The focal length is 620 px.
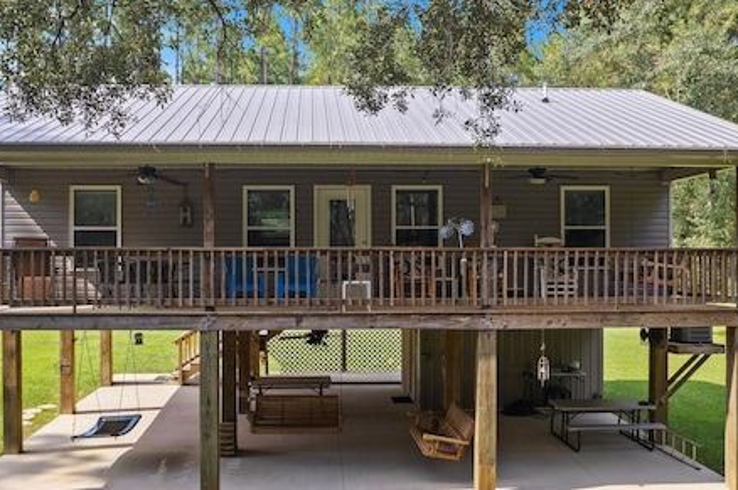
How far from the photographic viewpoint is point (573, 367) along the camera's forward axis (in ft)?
46.4

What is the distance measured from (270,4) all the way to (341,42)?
24790 millimetres

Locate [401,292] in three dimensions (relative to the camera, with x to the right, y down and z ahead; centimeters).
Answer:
(46, 69, 902)

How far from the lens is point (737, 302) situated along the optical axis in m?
9.63

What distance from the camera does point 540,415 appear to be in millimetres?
13988

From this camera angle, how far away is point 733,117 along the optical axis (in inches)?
868

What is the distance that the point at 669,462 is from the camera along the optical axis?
1102cm

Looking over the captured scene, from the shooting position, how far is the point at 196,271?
37.4ft

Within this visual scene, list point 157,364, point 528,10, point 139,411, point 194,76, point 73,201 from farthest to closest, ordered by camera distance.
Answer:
point 194,76 > point 157,364 > point 139,411 > point 73,201 > point 528,10

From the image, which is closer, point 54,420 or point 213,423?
point 213,423

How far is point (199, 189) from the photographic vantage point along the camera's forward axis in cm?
1185

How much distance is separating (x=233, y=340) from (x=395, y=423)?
13.9 feet

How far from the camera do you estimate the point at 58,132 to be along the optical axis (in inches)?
367

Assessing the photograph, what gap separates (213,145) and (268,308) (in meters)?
2.45

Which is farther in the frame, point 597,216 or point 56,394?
point 56,394

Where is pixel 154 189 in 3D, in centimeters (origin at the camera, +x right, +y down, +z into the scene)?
(-415, -107, 1176)

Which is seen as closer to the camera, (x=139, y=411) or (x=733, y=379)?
(x=733, y=379)

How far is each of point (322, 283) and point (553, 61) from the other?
82.5ft

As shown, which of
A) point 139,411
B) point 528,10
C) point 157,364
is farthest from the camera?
point 157,364

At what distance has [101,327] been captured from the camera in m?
8.73

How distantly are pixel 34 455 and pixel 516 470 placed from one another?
27.7 feet

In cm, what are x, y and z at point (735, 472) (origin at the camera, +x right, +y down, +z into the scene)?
(535, 334, 943)

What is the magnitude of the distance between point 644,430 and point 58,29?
460 inches
